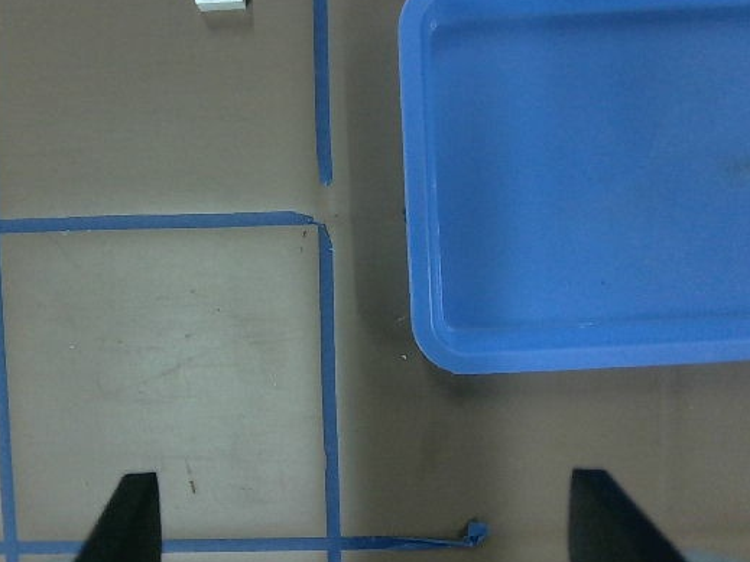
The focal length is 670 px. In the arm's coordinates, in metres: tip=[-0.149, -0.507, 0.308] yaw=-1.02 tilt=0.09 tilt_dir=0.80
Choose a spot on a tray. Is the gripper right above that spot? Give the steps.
Tray: pixel (590, 101)
Spot straight below the gripper: (347, 306)
Gap right in the picture ≈ 0.171 m
Gap up in the picture ≈ 0.140 m
Picture right, in the arm's axes = (cos(yaw), sin(yaw)) = (cos(-1.02), sin(-1.02)) = (0.523, -0.852)
Picture up, in the arm's axes = (-sin(yaw), cos(yaw)) = (0.852, 0.523)
Move = gap right * picture right + gap up * picture up = 0.171 * (0.523, -0.852) + 0.140 * (0.852, 0.523) = (0.209, -0.072) m
Target = tip + move = (-0.149, -0.507) + (0.209, -0.072) = (0.060, -0.579) m
Distance to move = sqrt(0.209^2 + (-0.072)^2) = 0.221 m
Lined up (within 0.02 m)? 0.221 >= 0.02, so no
